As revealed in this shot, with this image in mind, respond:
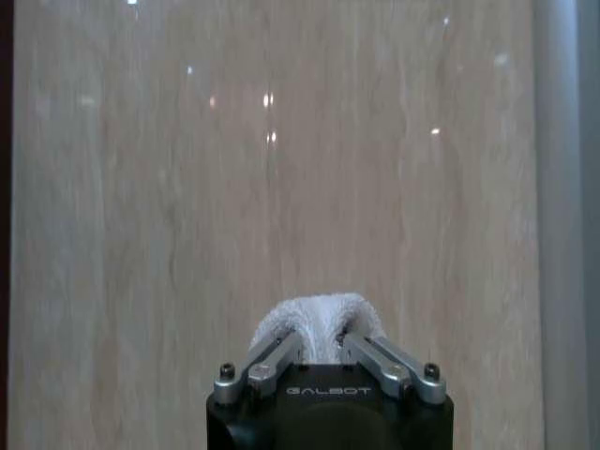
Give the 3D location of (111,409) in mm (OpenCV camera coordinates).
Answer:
(-170, 118, 265)

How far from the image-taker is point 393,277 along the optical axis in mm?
271

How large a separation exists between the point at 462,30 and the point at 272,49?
0.573 ft

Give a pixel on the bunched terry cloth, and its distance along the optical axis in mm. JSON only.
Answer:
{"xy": [320, 323], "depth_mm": 181}

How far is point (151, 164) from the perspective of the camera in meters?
0.271

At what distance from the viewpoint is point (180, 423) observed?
0.870ft

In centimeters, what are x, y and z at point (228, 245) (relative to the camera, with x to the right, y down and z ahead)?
(-6.8, 1.0, 27.0)

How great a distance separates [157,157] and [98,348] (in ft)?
0.449

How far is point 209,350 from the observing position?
0.877 feet

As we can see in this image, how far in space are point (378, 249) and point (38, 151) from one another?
1.022 feet

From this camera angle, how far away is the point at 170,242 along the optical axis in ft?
0.885

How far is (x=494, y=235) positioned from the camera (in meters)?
0.274

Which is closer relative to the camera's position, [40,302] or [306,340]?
[306,340]

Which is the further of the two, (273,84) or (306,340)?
(273,84)

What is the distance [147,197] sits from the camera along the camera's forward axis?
270 millimetres

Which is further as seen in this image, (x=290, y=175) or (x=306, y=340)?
(x=290, y=175)

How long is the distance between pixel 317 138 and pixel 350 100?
0.039 m

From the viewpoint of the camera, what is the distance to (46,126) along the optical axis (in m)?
0.271
